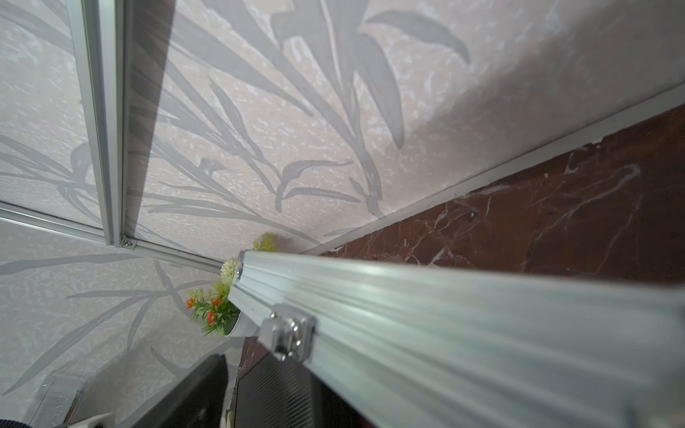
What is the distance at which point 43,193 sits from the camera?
53.9 centimetres

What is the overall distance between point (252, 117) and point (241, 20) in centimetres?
10.6

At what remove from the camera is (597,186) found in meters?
0.230

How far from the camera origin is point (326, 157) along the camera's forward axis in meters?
0.365

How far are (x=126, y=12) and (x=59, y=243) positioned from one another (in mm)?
721

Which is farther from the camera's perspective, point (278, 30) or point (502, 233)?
point (502, 233)

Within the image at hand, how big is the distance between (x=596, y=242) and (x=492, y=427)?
24.7 cm

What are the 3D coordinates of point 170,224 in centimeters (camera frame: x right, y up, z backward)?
(-40.7, -2.4, -61.7)

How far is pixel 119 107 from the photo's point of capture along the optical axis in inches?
10.78

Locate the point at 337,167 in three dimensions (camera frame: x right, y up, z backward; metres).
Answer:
(-0.008, 0.063, -0.379)

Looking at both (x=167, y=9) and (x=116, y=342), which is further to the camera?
(x=116, y=342)

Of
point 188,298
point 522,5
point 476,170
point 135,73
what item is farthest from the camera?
point 188,298

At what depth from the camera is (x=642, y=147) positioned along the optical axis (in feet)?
0.706

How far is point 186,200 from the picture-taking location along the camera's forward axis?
512mm

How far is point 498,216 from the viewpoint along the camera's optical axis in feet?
0.954

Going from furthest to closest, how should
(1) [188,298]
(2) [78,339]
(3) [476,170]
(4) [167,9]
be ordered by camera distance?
(1) [188,298]
(2) [78,339]
(3) [476,170]
(4) [167,9]

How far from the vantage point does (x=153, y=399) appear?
26.24 inches

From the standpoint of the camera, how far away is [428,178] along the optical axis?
1.224ft

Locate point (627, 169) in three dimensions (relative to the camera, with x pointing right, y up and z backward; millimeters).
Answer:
(238, 34, -218)

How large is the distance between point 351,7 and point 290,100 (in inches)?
4.31

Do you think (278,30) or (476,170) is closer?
(278,30)

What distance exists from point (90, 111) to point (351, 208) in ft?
1.165

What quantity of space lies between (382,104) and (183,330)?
806 mm
